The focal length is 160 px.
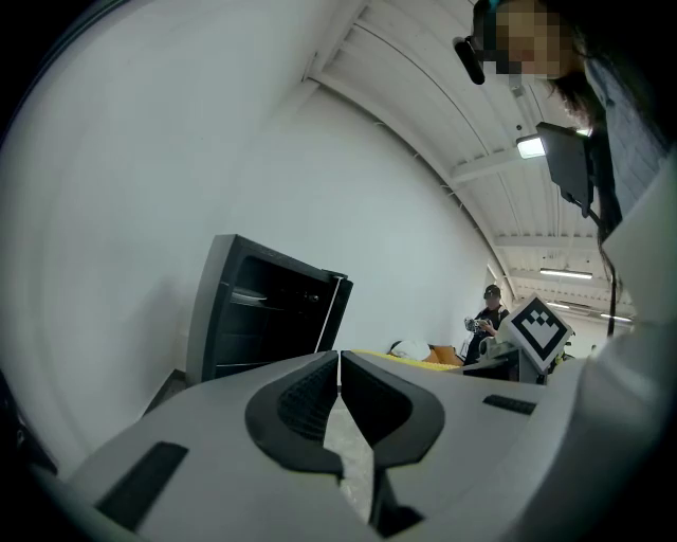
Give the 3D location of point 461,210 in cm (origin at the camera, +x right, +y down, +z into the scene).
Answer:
(184.2, -91.5, 197.0)

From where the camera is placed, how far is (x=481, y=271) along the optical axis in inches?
93.13

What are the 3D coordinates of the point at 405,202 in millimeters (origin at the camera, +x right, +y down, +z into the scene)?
(676, -693, 1481)

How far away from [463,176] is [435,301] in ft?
5.152

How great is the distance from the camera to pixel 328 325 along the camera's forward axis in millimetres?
549

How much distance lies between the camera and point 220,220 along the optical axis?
0.844 meters

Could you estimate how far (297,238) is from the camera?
108.4 centimetres

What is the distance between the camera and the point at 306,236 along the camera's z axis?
110.7 centimetres

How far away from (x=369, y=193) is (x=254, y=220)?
959 mm

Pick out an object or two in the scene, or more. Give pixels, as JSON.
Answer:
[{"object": "person", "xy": [489, 318]}, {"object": "black mini fridge", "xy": [259, 307]}]

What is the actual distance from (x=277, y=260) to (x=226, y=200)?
0.839 m

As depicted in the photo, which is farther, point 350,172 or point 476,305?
point 476,305

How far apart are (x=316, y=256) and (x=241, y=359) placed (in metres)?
0.794

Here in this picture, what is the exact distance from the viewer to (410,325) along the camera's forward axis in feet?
5.282

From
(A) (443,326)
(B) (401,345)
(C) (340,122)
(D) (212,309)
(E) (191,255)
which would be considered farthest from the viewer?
(A) (443,326)

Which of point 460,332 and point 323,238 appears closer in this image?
point 323,238

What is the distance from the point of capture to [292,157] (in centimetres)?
101.3

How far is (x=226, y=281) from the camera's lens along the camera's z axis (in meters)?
0.302
